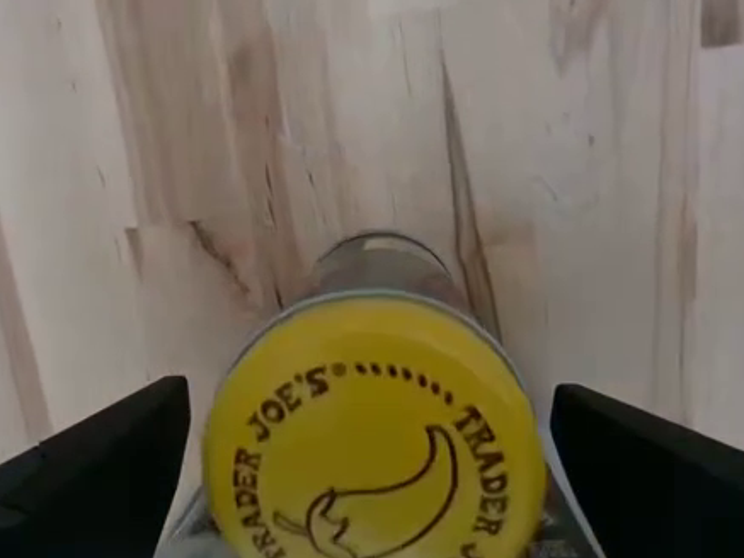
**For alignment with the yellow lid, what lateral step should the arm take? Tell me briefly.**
0.3 cm left, approximately.

